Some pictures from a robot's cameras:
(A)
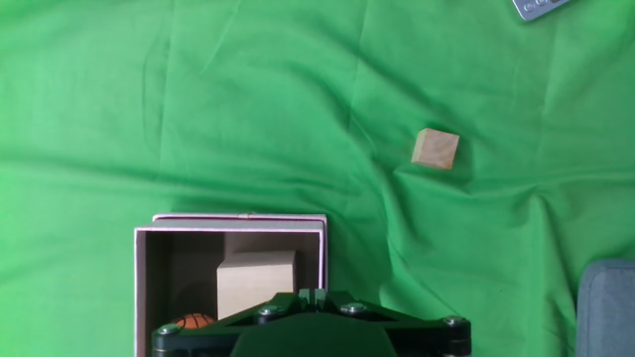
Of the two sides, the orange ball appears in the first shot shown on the left.
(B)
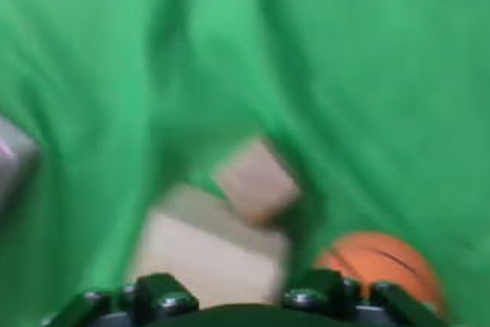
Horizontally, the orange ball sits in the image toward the right.
